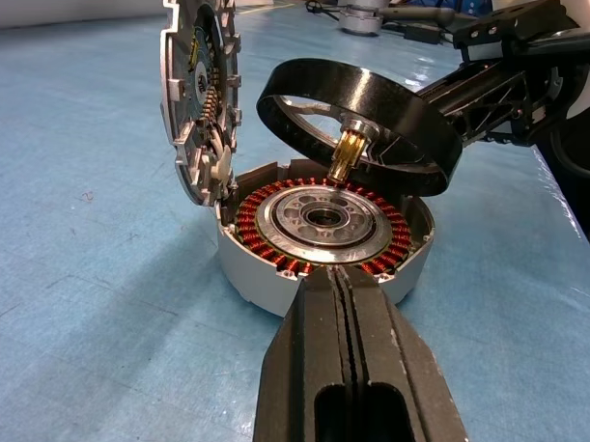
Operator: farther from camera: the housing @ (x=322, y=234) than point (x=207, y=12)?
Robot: yes
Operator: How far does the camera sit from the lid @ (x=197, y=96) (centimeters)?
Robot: I'd say 13.0 centimeters.
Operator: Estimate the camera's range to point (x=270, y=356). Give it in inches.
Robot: Looks like 2.7 inches.
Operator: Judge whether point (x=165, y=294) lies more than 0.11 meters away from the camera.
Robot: yes
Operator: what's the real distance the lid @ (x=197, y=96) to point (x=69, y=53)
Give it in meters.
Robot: Straight line: 0.395 meters.
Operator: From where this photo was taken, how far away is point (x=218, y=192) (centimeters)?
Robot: I'd estimate 15.5 centimeters.
